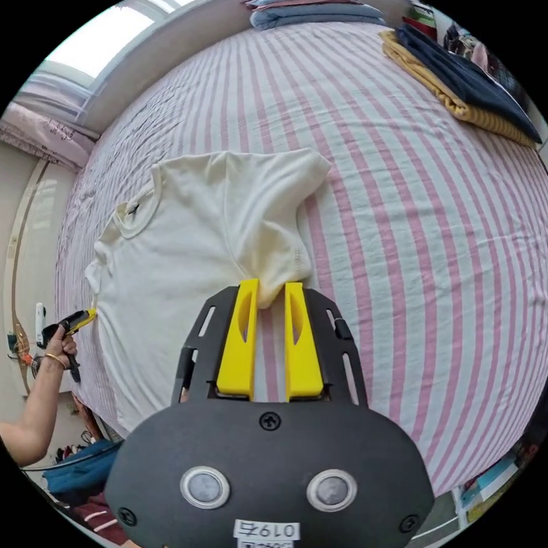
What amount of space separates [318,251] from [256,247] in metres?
0.07

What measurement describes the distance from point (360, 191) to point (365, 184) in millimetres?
12

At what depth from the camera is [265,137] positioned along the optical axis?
22.2 centimetres

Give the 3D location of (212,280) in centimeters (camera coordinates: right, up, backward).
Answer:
(-7.8, -0.7, -21.7)

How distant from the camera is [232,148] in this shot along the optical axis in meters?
0.24

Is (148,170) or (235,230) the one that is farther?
(148,170)

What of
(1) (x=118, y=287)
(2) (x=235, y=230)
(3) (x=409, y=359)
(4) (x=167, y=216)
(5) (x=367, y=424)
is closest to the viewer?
(5) (x=367, y=424)

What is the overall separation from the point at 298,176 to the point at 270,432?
0.20 m

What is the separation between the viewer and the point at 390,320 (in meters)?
0.15

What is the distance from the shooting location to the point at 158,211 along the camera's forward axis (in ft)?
0.89

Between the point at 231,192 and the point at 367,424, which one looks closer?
the point at 367,424

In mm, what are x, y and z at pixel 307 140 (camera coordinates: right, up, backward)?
(45, 180, -199)

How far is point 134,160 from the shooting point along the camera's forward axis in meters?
0.37

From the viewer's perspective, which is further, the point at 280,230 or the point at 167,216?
the point at 167,216

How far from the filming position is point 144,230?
28.4 centimetres

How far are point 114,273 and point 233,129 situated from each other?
414mm

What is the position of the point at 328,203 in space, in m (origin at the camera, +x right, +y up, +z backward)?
(0.061, 0.078, -0.183)

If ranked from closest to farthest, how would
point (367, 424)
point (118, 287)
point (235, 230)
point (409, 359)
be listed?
point (367, 424) < point (409, 359) < point (235, 230) < point (118, 287)

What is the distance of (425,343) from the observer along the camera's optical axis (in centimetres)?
13.2

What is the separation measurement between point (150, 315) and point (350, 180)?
1.177 feet

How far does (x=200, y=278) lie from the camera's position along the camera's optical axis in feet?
0.74

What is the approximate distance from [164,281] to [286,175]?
235 millimetres

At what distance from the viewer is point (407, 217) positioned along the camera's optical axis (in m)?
0.15
